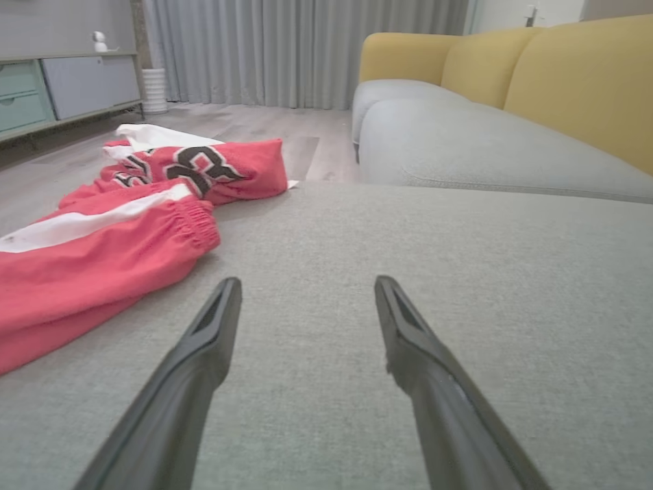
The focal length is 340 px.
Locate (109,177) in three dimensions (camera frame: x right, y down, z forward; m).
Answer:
(-0.241, -0.075, 0.358)

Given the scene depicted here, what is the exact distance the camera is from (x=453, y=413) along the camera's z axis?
6.3 cm

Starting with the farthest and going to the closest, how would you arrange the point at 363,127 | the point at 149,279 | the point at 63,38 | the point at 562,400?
1. the point at 63,38
2. the point at 363,127
3. the point at 149,279
4. the point at 562,400

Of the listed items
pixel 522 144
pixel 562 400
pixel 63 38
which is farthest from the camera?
pixel 63 38

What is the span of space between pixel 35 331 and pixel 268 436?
0.152m

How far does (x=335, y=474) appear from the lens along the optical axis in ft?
0.477

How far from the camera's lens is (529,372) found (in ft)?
0.624

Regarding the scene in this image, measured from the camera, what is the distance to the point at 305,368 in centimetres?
18.7

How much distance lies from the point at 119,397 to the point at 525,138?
0.917 meters

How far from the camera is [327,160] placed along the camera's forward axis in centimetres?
191.0

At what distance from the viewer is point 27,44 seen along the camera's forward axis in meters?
1.944

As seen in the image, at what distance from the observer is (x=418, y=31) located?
330.5 cm

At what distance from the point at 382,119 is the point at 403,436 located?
1.162 metres

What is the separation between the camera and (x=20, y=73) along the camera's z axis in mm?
1564

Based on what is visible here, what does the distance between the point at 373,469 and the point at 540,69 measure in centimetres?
156.4

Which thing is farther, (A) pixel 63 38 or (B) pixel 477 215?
(A) pixel 63 38

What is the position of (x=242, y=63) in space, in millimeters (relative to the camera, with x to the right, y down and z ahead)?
(-872, -1894, 3492)

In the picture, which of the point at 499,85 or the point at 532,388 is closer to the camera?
the point at 532,388

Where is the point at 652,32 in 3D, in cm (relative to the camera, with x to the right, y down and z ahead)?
(79.0, -51.6, 82.0)

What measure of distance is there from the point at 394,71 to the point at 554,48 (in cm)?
158.6

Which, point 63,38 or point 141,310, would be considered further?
point 63,38

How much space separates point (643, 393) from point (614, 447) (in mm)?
45

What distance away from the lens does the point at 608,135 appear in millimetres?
908
